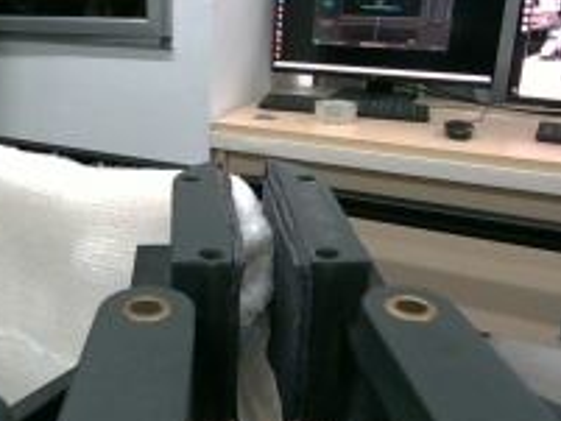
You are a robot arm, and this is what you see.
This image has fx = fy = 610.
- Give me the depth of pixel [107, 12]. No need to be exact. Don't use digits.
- Five feet.
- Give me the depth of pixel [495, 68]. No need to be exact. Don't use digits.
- Five feet.
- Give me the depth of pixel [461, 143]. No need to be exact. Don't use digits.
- Five feet.
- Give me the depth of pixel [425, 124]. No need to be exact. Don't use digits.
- Five feet.
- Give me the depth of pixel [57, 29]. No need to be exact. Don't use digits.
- Five feet.
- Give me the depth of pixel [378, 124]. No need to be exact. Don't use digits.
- Five feet.
